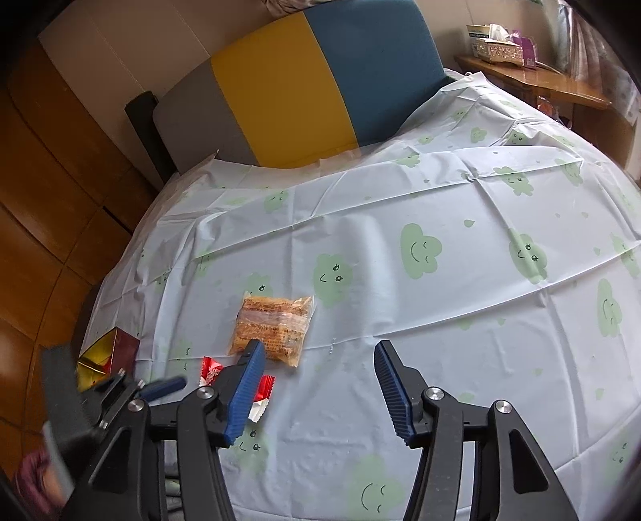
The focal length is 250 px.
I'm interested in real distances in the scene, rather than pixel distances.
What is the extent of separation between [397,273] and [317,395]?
0.456 ft

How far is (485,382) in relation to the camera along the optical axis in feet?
0.499

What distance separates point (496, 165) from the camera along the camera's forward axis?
254 mm

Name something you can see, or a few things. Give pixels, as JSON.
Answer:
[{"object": "red-and-gold snack box", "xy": [108, 355]}]

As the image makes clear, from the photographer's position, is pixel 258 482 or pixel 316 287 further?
pixel 316 287

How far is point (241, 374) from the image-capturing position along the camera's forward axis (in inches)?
3.47

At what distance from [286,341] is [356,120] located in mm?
768

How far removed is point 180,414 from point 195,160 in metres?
1.057

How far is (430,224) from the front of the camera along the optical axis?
0.822 ft

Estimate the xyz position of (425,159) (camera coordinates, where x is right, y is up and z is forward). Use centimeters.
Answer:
(15.8, 17.9, 30.9)

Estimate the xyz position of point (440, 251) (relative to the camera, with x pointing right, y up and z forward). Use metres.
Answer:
(0.125, 0.030, 0.229)

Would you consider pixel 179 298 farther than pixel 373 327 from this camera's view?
Yes

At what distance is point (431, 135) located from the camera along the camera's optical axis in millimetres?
517

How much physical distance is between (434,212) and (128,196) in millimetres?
1532

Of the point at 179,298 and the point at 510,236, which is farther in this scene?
the point at 179,298

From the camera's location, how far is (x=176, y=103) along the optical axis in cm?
66.6

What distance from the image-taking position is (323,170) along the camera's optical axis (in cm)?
70.9

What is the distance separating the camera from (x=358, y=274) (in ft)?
0.827
